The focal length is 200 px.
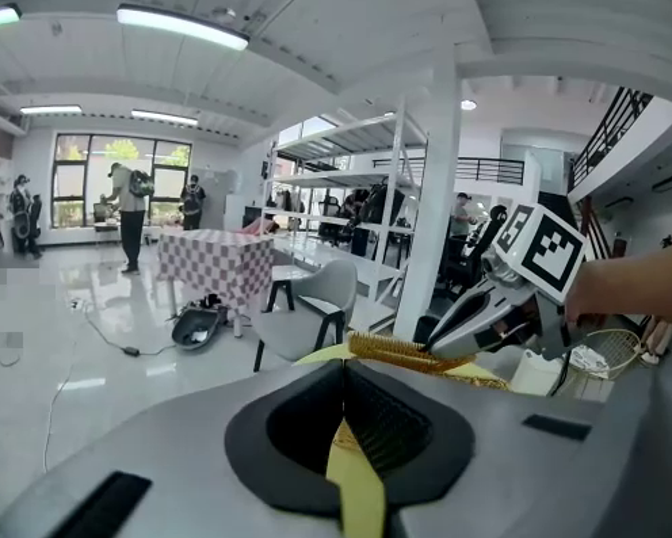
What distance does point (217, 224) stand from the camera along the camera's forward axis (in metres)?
4.667

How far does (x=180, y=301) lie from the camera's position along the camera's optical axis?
1915mm

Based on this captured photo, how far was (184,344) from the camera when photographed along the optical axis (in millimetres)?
1266

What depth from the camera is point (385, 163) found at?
721.7cm

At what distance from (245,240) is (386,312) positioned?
1.513m

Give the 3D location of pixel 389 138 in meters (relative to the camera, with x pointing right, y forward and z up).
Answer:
(0.499, 1.674, 1.220)

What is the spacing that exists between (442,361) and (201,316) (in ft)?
6.085

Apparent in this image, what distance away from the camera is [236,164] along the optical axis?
471.6 centimetres

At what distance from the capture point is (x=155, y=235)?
3868mm

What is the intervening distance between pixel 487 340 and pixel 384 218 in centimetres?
132.3

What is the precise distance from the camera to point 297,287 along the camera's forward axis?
127.4 cm

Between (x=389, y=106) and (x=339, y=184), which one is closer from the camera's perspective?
(x=339, y=184)

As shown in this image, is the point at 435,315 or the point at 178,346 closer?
the point at 178,346

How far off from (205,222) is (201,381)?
176.47 inches

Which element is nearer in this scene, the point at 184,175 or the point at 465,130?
the point at 184,175

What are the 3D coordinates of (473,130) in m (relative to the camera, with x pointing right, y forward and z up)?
(4.920, 5.556, 4.923)

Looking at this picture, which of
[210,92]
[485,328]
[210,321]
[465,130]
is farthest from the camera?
[465,130]

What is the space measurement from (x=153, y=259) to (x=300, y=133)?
570.5 centimetres

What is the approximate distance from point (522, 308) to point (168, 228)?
6.016 meters

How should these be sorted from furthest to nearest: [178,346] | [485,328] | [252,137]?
[252,137] > [178,346] > [485,328]

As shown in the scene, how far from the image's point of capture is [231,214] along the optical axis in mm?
4751

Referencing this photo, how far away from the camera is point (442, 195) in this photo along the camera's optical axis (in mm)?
1490

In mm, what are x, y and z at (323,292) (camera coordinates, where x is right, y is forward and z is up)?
(-80, 1259, -143)
